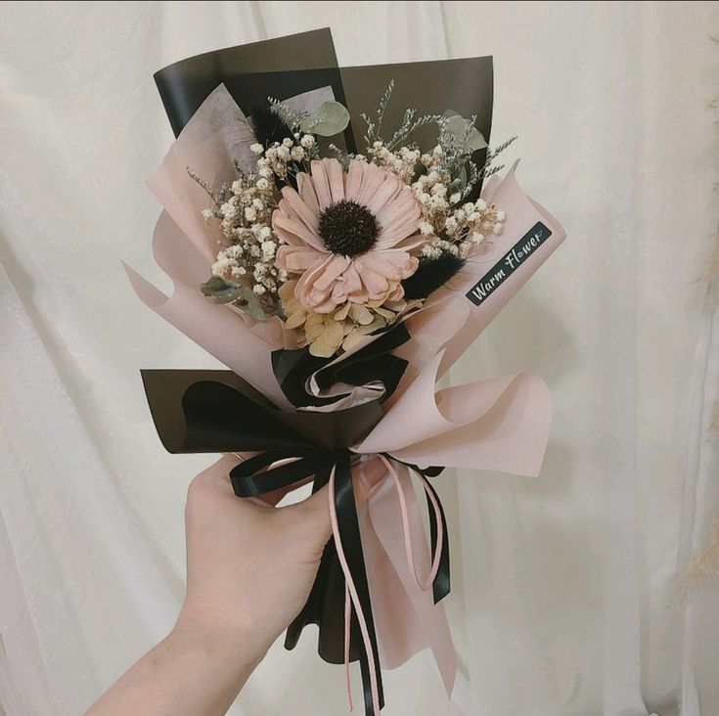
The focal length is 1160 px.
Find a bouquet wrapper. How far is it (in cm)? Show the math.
Position in the image: (337, 437)
Opposite edges: (258, 46), (449, 692)
Span in pixels = √((449 − 258)² + (692 − 46)²) = 674 px
Physical span ≈ 33.1 cm
Distance from the camera = focal length × physical span / span in pixels = 1160 × 33.1 / 674 = 57.0 cm
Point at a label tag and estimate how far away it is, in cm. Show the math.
Position in the image: (509, 263)
Opposite edges: (471, 300), (546, 226)
Span in pixels = √((546 − 471)² + (300 − 226)²) = 105 px
Physical span ≈ 5.2 cm
Distance from the camera = focal length × physical span / span in pixels = 1160 × 5.2 / 105 = 57.4 cm
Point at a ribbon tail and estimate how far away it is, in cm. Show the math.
Position in the image: (355, 579)
Opposite edges: (337, 460), (377, 714)
Span in pixels = √((377 − 337)² + (714 − 460)²) = 257 px
Physical span ≈ 12.6 cm
Distance from the camera = focal length × physical span / span in pixels = 1160 × 12.6 / 257 = 56.9 cm
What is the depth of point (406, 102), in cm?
58.1
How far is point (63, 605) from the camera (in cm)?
72.1
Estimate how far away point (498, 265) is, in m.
0.57
